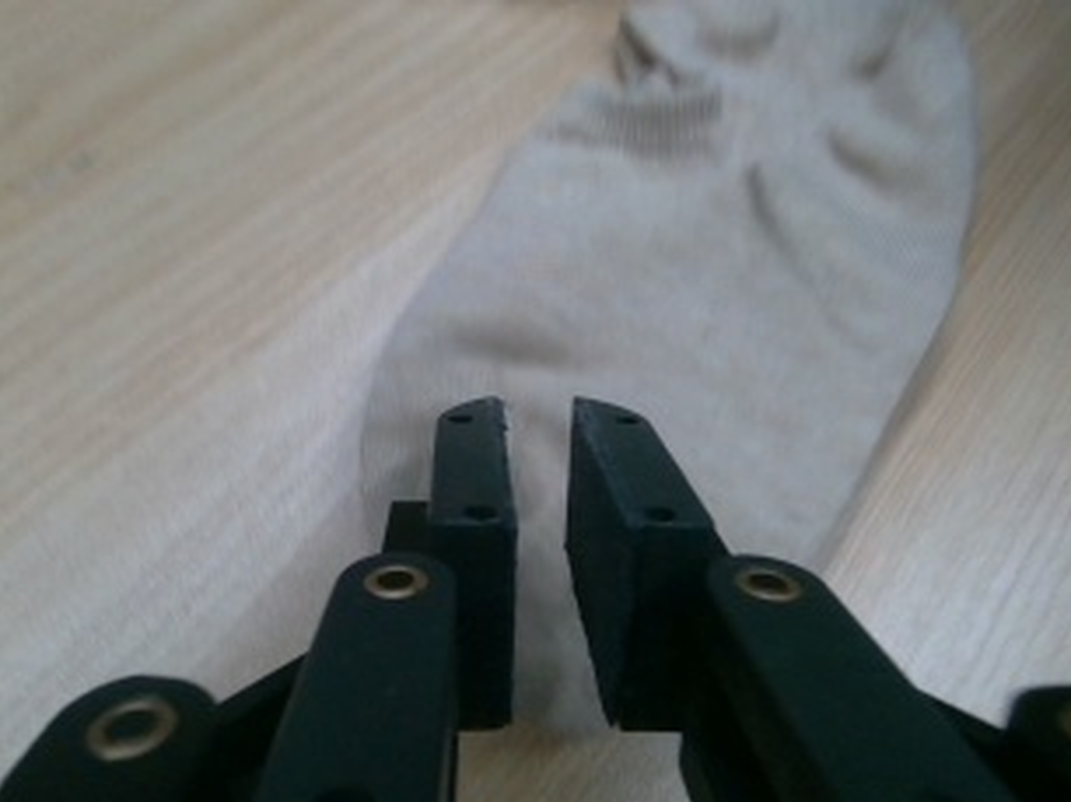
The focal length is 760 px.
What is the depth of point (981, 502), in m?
0.13
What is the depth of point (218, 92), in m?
0.17
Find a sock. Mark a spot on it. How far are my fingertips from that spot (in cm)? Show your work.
Where the fingertips would meet: pixel (527, 471), depth ≈ 11.4 cm
Sock: pixel (694, 271), depth ≈ 14.9 cm
Ahead = object depth - fingertip depth = 14.9 - 11.4 = 3.5 cm
Right of the fingertips ≈ 3.6 cm
Down from the fingertips ≈ -3.7 cm
Straight-line distance = √(ahead² + right² + down²) = √(3.5² + 3.6² + (-3.7)²) = 6.2 cm
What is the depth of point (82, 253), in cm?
15.2
